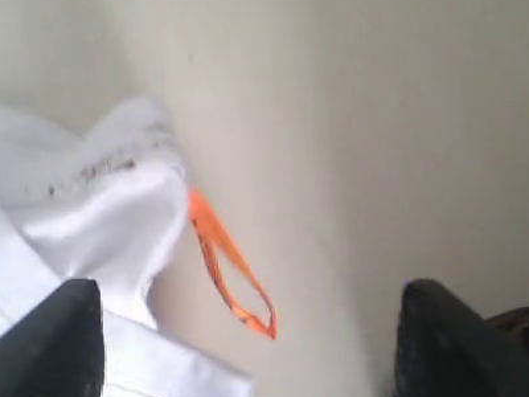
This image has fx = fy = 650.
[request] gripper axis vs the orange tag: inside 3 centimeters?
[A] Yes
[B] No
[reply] B
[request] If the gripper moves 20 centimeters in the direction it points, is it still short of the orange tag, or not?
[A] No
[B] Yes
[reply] A
